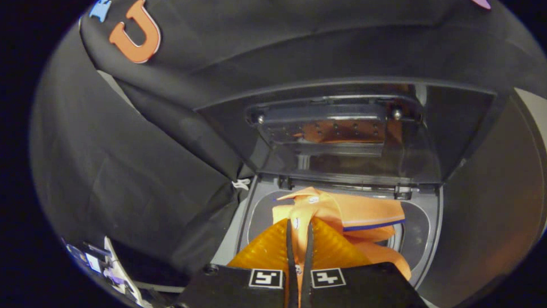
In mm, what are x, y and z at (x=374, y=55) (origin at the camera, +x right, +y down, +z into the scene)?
(251, -294, 352)

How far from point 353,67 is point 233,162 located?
931mm

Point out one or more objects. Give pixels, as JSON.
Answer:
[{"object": "top-loading washing machine", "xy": [423, 236]}, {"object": "orange polo shirt", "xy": [353, 215]}]

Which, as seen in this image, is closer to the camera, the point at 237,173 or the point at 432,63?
the point at 432,63

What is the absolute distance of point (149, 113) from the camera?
2.375ft

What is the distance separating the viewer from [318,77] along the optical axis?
1.572 feet

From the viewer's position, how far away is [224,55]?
1.491 ft

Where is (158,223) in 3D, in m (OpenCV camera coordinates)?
(-0.799, 0.537, 0.953)

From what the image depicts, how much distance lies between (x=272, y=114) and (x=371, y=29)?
36.9 cm

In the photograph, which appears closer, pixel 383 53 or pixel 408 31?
pixel 408 31

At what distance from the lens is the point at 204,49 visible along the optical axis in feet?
1.434

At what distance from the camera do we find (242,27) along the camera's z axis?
35.5cm

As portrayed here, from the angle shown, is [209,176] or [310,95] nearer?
[310,95]

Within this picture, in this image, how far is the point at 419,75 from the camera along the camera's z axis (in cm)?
35.3

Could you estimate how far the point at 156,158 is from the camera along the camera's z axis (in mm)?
824

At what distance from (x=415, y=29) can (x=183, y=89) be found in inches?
31.62

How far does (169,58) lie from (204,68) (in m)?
0.157

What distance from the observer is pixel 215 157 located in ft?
3.498
